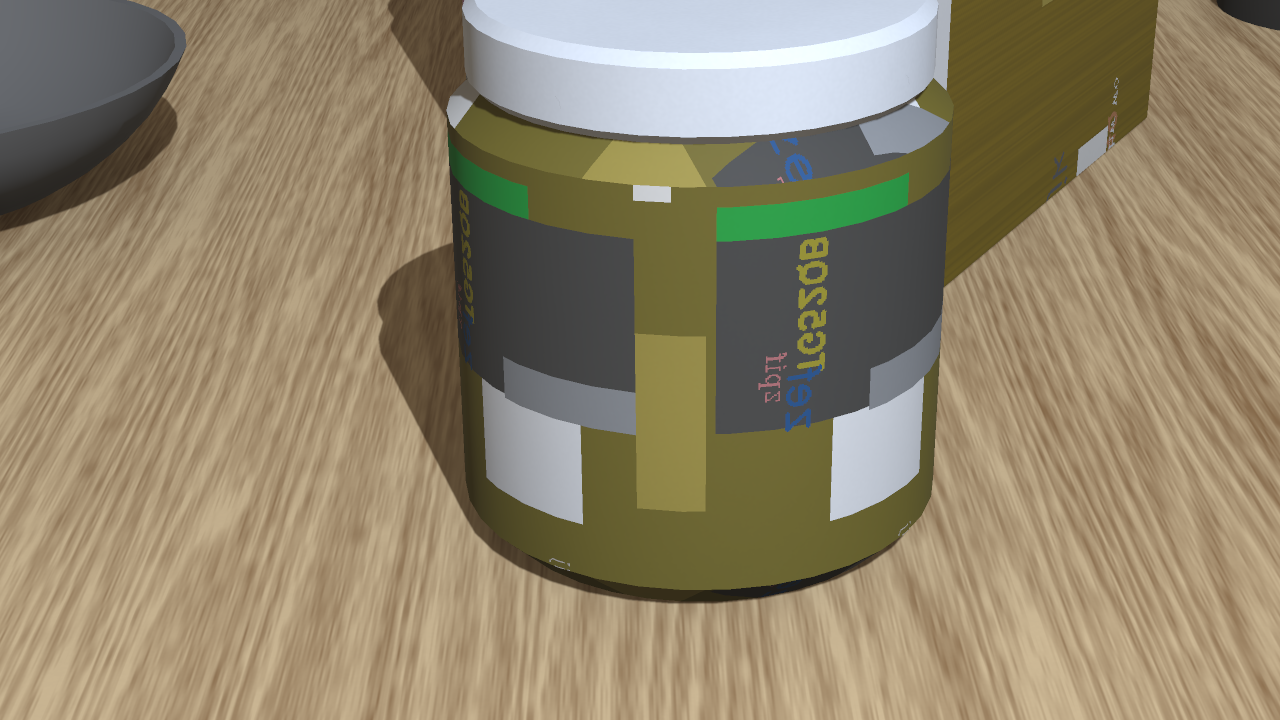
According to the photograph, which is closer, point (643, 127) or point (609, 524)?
point (643, 127)

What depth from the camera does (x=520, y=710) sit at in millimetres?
329

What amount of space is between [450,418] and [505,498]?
0.07 metres

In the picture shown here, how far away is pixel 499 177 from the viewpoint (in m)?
0.34

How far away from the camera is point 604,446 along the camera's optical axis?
343 millimetres

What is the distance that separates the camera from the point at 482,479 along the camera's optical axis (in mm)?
369

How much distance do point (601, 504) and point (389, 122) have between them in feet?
0.92

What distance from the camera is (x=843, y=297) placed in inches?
13.18

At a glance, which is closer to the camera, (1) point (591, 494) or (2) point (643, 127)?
(2) point (643, 127)

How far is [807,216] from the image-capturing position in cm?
32.6

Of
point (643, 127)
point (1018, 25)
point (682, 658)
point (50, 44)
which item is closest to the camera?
point (643, 127)

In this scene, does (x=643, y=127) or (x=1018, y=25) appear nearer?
(x=643, y=127)

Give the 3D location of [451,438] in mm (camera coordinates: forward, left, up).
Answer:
(417, 38, -16)

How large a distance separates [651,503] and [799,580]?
1.21 inches

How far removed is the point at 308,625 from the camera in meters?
0.35

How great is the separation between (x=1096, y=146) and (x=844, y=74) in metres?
0.26

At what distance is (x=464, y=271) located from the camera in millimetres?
357

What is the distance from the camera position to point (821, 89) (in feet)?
1.05

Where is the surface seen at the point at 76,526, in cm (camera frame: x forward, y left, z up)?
(38.6, 10.6, -3.1)

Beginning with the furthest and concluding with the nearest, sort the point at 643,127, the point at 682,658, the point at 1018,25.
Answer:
1. the point at 1018,25
2. the point at 682,658
3. the point at 643,127

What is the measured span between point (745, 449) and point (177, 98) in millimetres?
342

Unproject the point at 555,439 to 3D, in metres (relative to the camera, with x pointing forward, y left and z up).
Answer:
(0.347, 0.014, -0.013)

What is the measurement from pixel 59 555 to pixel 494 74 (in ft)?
0.41
